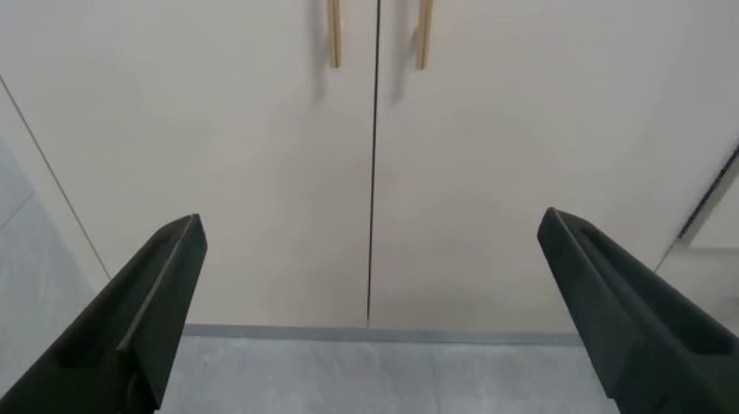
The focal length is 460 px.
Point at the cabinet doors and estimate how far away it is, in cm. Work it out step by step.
Position in the image: (482, 157)
Endpoints: (376, 161), (724, 161)
Apparent size = 724 - 376 = 348 px
Real size ≈ 37.9 cm
Depth = focal length · real size / apparent size = 460 · 37.9 / 348 = 50.1 cm
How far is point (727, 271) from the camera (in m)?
0.610
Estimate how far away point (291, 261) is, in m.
0.632
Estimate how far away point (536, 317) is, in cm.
69.0
